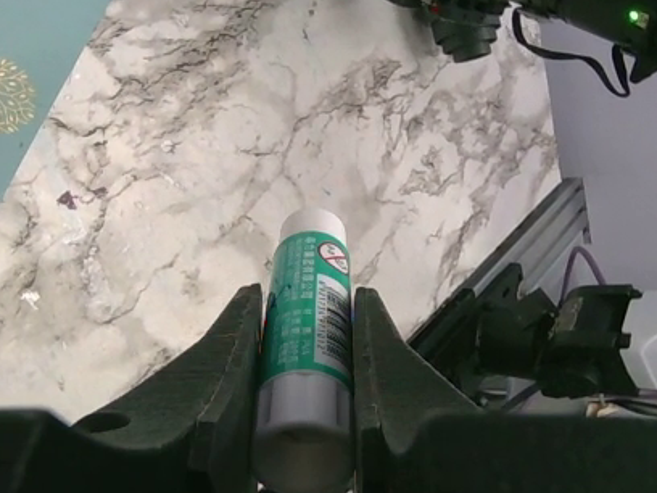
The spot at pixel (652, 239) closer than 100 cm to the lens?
yep
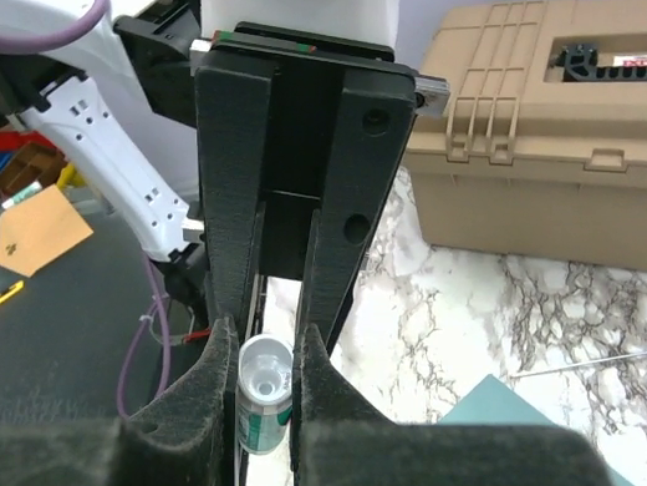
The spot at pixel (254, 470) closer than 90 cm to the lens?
yep
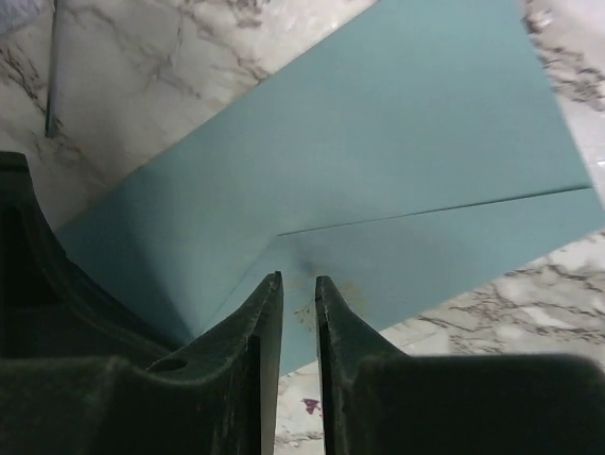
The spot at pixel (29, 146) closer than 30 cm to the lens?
yep
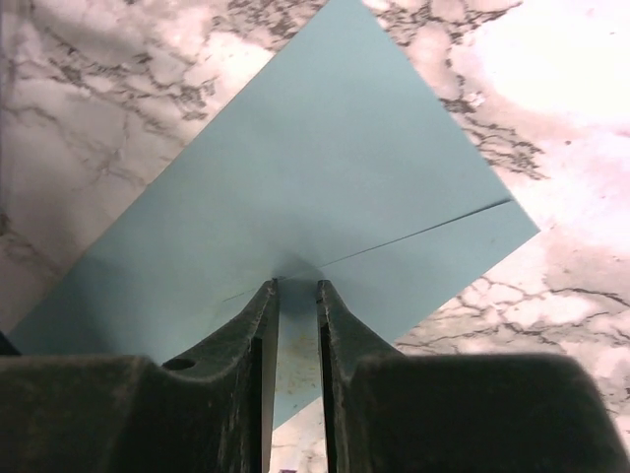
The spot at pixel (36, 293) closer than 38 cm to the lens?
yep
